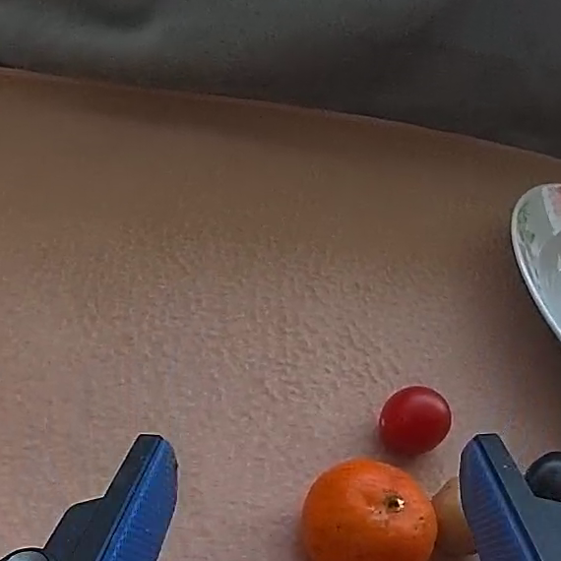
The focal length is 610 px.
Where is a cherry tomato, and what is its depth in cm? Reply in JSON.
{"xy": [415, 419], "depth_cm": 20.2}
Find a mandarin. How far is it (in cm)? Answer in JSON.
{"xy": [368, 525], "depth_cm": 15.6}
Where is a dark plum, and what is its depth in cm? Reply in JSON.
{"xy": [555, 475], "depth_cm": 20.3}
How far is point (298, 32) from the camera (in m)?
0.282
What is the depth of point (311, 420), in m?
0.209
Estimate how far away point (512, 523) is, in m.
0.087
